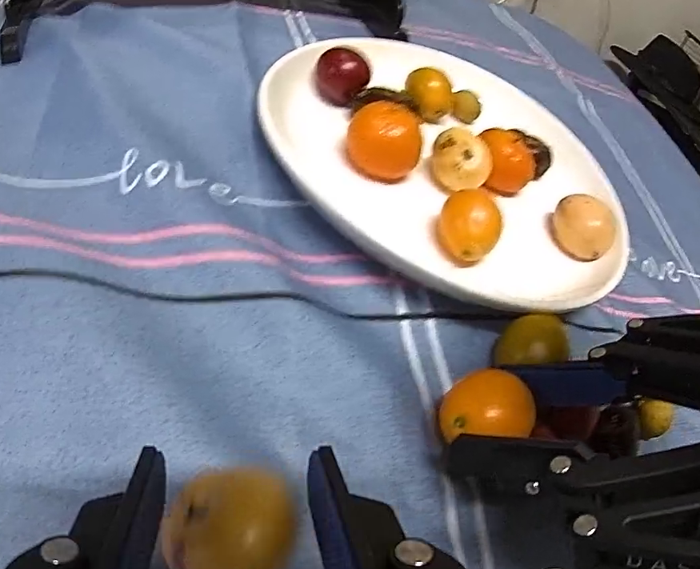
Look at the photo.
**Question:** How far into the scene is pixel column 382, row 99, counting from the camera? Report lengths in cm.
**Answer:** 30.2 cm

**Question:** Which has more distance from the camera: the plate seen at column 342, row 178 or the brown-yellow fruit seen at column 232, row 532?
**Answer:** the plate

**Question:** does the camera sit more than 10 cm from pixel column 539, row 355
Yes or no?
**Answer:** yes

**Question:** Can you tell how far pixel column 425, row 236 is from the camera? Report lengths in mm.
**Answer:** 269 mm

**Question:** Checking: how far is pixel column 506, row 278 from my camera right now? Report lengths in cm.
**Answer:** 27.0 cm

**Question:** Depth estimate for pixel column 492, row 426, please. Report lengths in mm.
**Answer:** 172 mm

